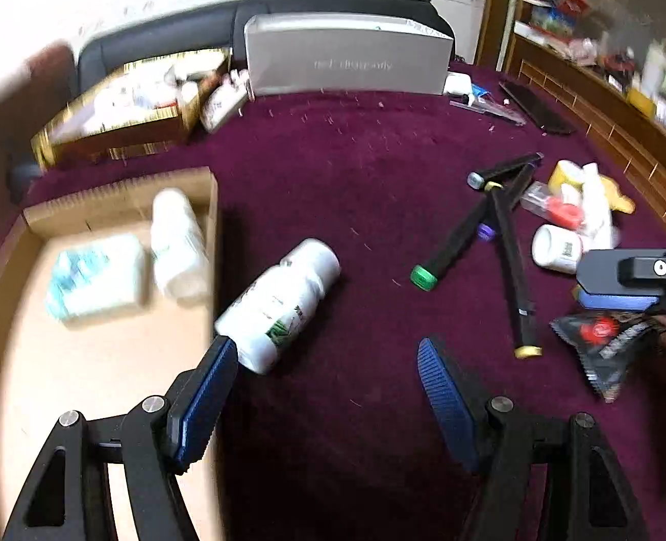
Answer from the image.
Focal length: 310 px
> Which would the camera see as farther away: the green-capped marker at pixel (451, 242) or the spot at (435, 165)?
The spot at (435, 165)
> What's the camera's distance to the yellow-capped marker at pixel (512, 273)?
Approximately 19.1 centimeters
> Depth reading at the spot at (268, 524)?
Approximately 11.2 centimeters
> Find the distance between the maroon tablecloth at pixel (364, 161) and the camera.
Approximately 28.4 centimeters
